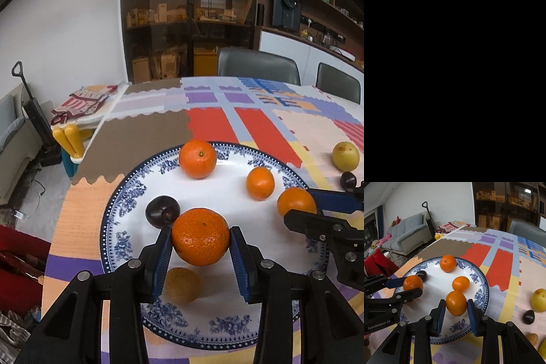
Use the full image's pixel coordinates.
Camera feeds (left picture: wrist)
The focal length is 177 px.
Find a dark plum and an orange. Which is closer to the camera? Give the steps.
Dark plum: at (160, 210), depth ≈ 14.0 cm
Orange: at (201, 240), depth ≈ 10.0 cm
Comparison: 10.0 < 14.0
Answer: orange
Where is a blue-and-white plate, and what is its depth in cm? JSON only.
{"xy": [109, 220], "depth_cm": 14.5}
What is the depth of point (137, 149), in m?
0.23
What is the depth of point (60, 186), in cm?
110.6
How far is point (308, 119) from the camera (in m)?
0.32
